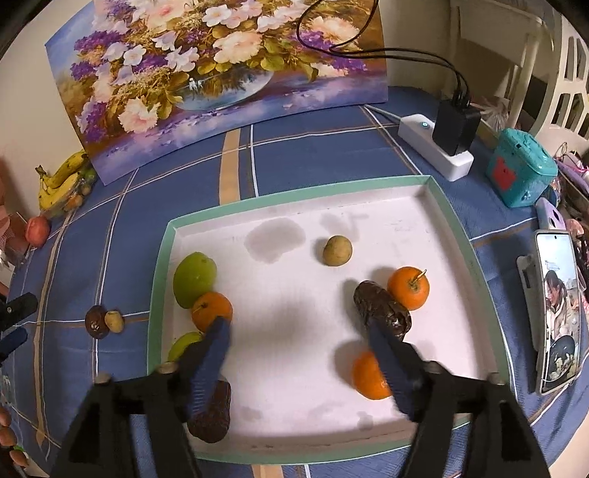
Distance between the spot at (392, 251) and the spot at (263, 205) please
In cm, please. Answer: Somewhere around 13.5 centimeters.
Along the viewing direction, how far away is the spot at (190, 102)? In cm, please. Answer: 32.8 centimeters.
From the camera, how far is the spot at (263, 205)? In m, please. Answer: It's 0.242 meters away.
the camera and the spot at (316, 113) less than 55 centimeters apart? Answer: Yes
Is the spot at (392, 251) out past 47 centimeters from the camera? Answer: No
